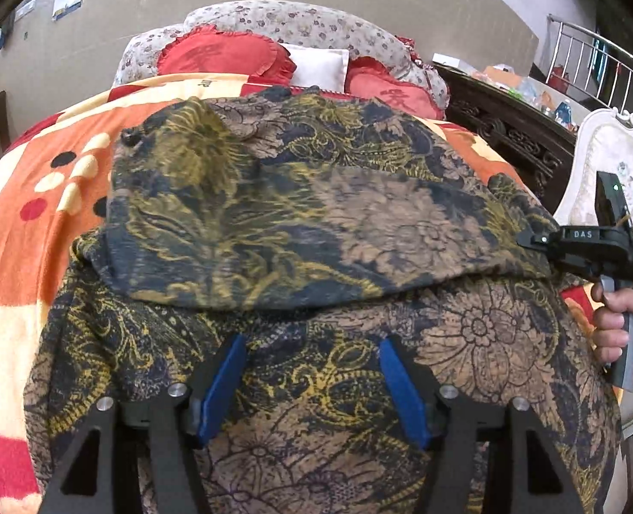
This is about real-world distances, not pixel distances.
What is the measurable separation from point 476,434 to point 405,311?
91 mm

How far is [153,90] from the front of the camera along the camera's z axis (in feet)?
0.84

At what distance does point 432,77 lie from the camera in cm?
89.0

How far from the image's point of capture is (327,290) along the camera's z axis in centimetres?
13.5

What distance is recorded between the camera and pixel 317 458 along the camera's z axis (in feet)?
0.27

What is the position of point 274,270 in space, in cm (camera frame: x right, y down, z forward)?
(-2.2, 0.7, 13.7)

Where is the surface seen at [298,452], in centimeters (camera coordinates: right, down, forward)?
(-0.7, 7.7, 8.3)

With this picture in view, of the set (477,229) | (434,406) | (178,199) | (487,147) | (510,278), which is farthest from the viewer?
(487,147)

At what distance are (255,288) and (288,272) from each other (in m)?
0.02

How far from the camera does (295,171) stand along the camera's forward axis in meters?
0.21

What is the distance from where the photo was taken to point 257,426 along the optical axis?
3.42 inches

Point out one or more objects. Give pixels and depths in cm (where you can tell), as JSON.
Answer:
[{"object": "dark carved cabinet", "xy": [507, 119], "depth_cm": 82.2}, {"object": "white chair", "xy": [623, 183]}]

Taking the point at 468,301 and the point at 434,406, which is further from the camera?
the point at 468,301

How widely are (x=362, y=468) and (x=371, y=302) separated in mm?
84

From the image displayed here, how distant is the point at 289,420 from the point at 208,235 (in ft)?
0.34

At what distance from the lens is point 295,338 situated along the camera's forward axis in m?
0.12

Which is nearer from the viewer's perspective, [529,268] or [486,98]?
[529,268]

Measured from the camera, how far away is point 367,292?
0.452 feet
